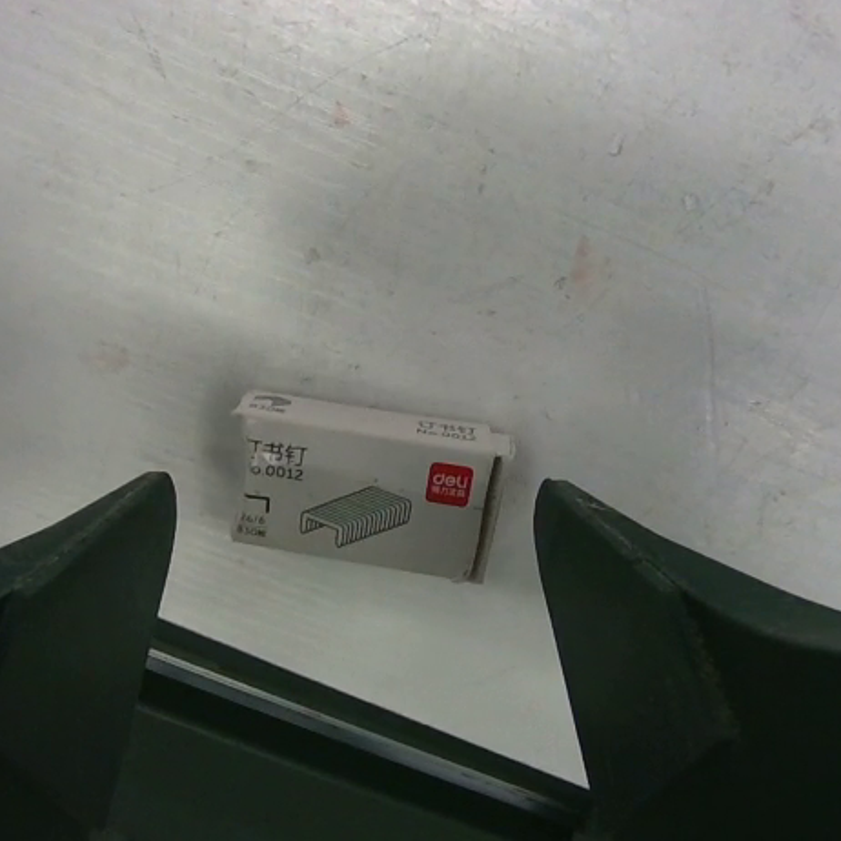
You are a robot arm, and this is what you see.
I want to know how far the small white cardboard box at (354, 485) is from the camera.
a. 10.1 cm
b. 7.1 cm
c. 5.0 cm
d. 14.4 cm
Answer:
d
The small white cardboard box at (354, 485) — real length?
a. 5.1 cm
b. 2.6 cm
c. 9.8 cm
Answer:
a
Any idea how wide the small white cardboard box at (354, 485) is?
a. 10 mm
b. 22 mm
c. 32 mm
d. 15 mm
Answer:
c
